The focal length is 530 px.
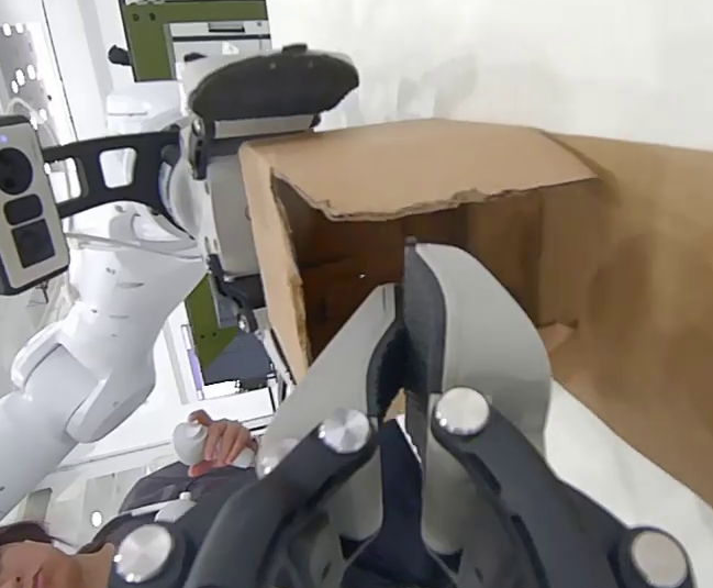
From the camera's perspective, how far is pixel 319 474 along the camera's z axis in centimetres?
8.2

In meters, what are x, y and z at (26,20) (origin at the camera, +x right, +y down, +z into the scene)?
(-3.822, -3.157, 6.167)

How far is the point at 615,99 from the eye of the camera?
116 mm

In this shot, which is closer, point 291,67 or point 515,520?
point 515,520

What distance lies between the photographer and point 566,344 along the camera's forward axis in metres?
0.151

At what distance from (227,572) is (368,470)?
0.027 metres

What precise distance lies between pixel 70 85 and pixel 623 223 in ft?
24.175

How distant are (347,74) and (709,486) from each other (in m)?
0.165

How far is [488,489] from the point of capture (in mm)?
74

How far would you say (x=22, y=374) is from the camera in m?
0.541

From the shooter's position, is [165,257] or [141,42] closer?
[165,257]

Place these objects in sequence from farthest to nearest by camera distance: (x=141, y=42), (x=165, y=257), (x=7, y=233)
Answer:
1. (x=141, y=42)
2. (x=165, y=257)
3. (x=7, y=233)

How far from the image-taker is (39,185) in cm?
22.4

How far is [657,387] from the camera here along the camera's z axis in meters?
0.118

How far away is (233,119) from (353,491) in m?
0.150

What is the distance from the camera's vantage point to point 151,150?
0.285 meters

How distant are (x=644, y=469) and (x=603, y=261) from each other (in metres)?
0.058

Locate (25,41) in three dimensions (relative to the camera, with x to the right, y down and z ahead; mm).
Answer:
(-3856, -2934, 6226)

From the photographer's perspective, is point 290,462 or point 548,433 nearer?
point 290,462

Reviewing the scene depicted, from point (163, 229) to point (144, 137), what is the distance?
3.28 inches

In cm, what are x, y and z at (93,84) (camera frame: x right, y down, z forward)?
(-305.7, -243.0, 622.3)

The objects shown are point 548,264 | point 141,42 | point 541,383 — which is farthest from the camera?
point 141,42

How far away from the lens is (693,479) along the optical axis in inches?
4.40
